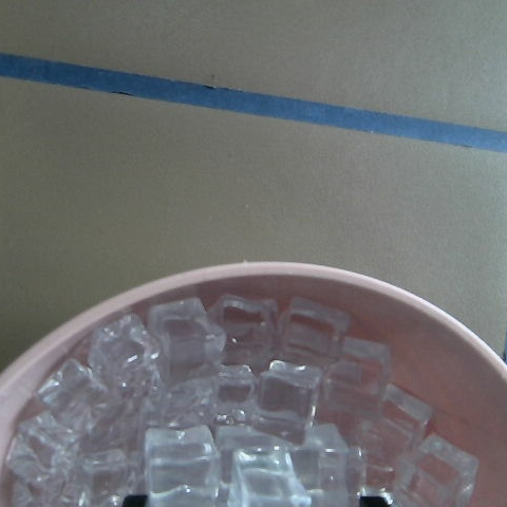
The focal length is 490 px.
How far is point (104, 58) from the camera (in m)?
0.222
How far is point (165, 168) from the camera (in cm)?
22.8
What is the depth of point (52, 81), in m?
0.220
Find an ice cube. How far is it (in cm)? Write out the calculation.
Position in the image: (286, 398)
Edges: (279, 437), (292, 365)
Apparent span = sqrt((292 - 279)**2 + (437 - 365)**2) = 73 px
True span ~ 2.7 cm
Distance from the camera = focal length * true span / apparent span = 490 * 2.7 / 73 = 18.1 cm
